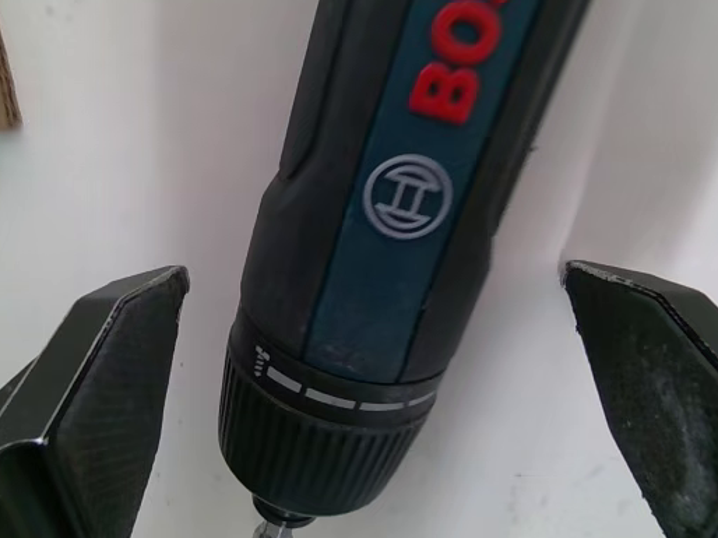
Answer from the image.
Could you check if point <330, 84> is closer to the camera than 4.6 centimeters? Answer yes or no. No
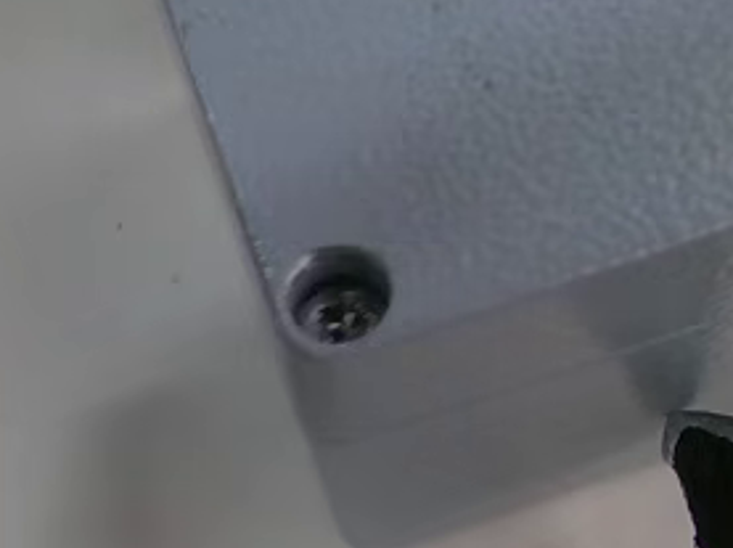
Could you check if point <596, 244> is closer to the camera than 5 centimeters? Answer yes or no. No
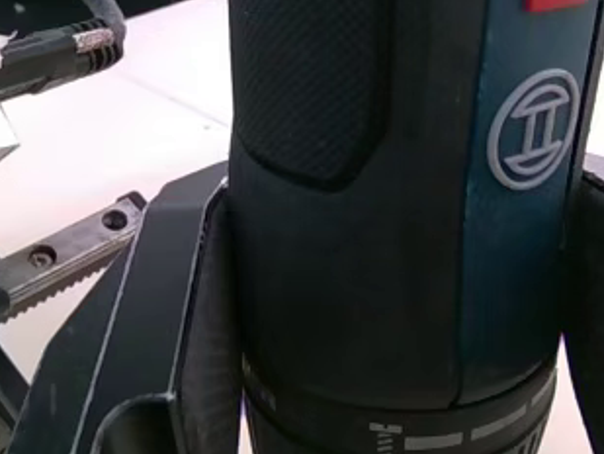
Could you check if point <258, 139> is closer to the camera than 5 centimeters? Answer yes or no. No
